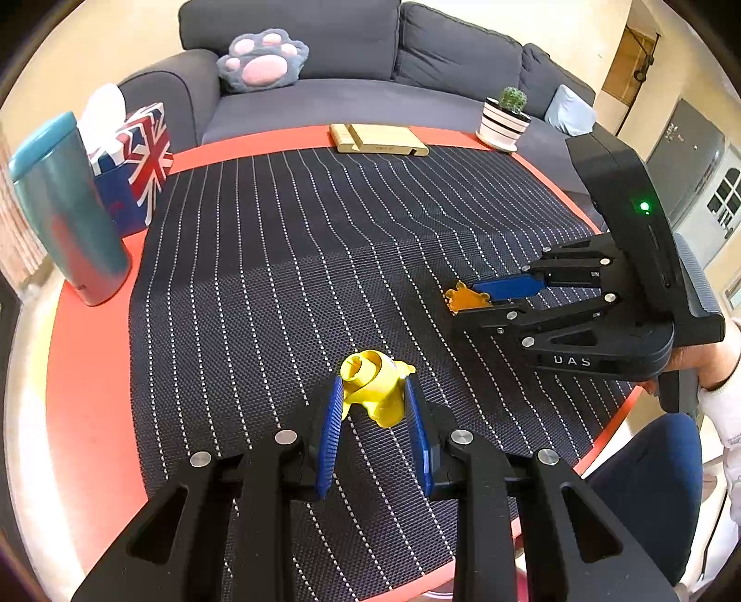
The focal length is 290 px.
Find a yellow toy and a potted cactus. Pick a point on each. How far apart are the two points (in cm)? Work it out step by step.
Yellow toy: pixel (371, 377), depth ≈ 11.8 cm
Potted cactus: pixel (505, 122), depth ≈ 38.5 cm
Difference in the image plane ≈ 43.9 cm
Depth difference = 38.5 − 11.8 = 26.7 cm
Straight-line distance = √(difference in the image plane² + depth difference²) = √(43.9² + 26.7²) = 51.4 cm
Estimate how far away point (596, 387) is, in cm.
19.1
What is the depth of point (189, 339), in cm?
16.1
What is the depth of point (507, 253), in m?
0.258
